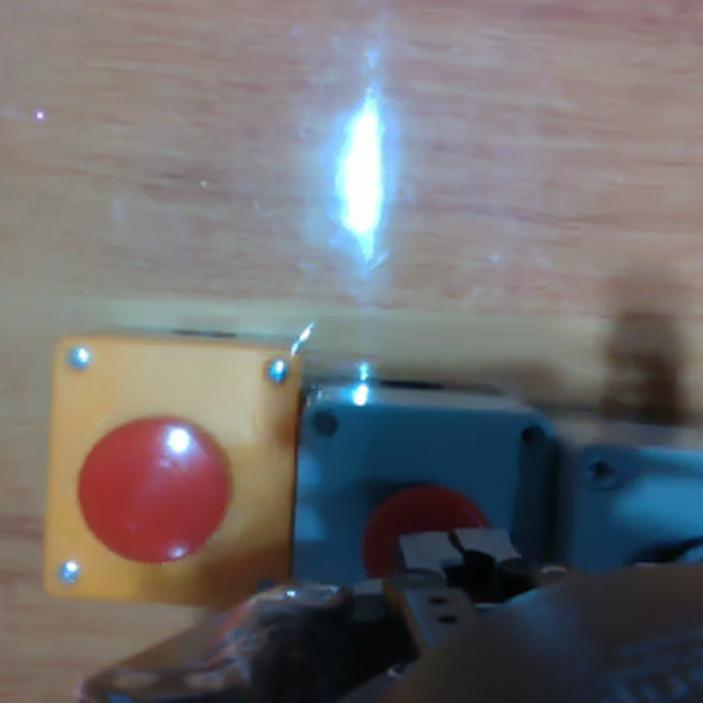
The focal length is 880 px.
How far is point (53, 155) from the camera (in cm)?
31.8
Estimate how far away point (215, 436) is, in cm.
25.6
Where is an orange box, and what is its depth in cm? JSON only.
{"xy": [176, 407], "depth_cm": 25.6}
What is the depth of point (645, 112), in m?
0.31
